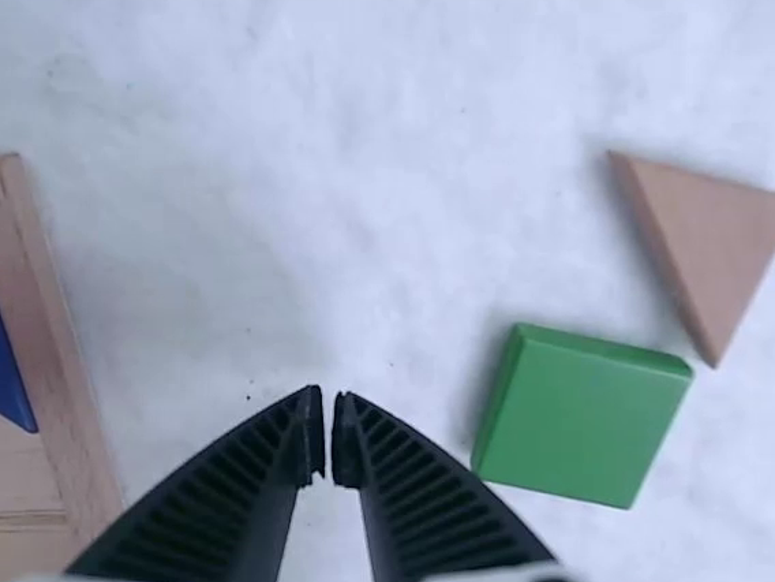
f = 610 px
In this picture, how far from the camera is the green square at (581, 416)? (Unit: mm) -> Roughly 127 mm
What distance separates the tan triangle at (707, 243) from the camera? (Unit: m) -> Roughly 0.115 m
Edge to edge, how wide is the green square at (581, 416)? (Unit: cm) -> Roughly 3.7 cm
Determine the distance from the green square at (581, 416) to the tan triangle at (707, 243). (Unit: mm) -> Roughly 41 mm
